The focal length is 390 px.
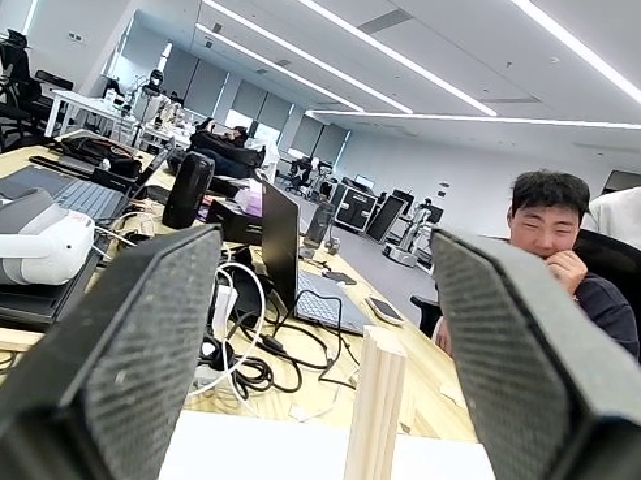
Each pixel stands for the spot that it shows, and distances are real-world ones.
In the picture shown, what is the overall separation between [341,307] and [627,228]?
95.2 cm

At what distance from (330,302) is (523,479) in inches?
38.20

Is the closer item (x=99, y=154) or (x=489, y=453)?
(x=489, y=453)

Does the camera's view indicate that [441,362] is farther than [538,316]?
Yes

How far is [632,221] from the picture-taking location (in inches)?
47.84

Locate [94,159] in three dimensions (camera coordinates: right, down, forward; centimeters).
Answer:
(-78.4, -28.1, 138.1)

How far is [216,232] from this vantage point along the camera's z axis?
98 mm

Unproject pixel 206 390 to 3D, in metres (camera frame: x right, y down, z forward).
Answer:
(-0.145, 0.192, 0.513)

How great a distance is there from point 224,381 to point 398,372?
1.299 feet

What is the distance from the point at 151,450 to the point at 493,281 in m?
0.065

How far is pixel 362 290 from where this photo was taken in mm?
1289

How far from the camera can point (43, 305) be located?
1.624ft

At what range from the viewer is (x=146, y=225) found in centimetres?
101.7

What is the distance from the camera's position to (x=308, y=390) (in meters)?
0.609

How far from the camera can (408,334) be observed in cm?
104.2

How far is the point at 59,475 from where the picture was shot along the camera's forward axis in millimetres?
51

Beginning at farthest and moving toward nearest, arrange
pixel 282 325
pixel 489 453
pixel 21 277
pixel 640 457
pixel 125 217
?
pixel 125 217
pixel 282 325
pixel 21 277
pixel 489 453
pixel 640 457

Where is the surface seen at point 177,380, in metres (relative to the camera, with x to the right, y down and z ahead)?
(-0.028, 0.027, 0.078)

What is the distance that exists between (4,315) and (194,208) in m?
0.675

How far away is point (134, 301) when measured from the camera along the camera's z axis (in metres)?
0.064

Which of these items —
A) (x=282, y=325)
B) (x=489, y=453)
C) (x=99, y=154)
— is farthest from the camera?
(x=99, y=154)

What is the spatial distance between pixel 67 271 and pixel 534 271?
22.71 inches

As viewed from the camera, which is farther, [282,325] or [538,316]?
[282,325]
